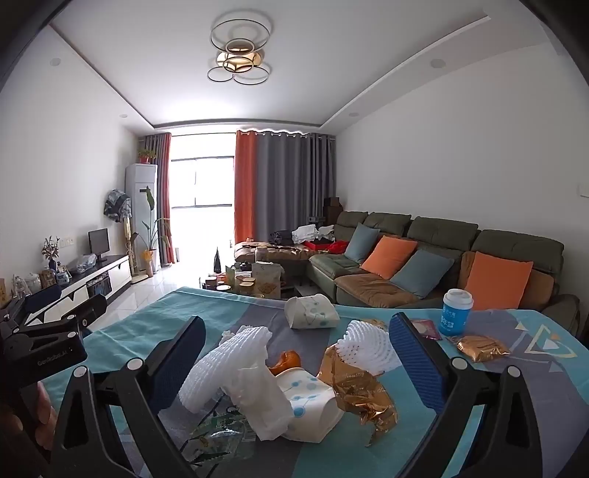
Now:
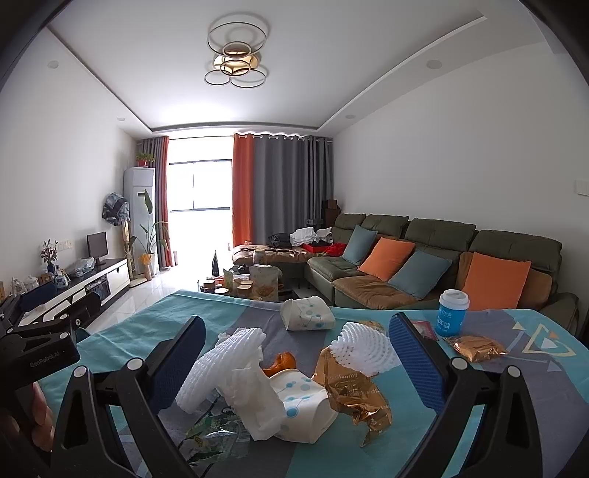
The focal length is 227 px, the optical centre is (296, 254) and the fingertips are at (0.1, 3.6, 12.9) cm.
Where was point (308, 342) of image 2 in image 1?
[312, 340]
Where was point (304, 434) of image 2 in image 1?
[310, 434]
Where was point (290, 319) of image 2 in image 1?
[294, 317]
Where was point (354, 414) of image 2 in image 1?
[362, 413]
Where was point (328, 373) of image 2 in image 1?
[335, 372]
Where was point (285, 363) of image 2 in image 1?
[290, 362]
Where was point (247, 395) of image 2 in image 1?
[253, 395]
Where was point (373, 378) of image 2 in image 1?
[379, 377]
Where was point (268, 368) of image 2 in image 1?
[273, 366]
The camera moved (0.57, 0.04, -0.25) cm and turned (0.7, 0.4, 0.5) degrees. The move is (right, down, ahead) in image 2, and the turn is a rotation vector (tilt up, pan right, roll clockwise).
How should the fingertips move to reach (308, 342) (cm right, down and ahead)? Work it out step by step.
Same point in image 1: (312, 340)
Lens distortion: small
With the camera's turn undone = (312, 340) rotated by (-0.7, -0.4, -0.5) degrees = (311, 343)
Disparity in x = 311 - 308 = 3 px, too small to triangulate
Estimated depth: about 34.6 cm
Right of the camera: about 2.0 cm
Down from the camera: about 14.1 cm
Offset = (right, down, depth) - fingertips = (2.0, 14.1, 34.6) - (0.1, 3.6, 12.9) = (1.9, 10.5, 21.7) cm
Would closing now pinch that exact spot? no
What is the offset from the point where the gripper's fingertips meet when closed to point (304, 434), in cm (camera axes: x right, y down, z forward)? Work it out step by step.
Same point in image 1: (310, 434)
Lens distortion: too large to triangulate
Estimated depth: about 14.6 cm
Right of the camera: about 0.7 cm
Down from the camera: about 15.2 cm
Offset = (right, down, depth) - fingertips = (0.7, 15.2, 14.6) - (0.1, 3.6, 12.9) = (0.6, 11.6, 1.7) cm
Would closing now pinch that exact spot? no
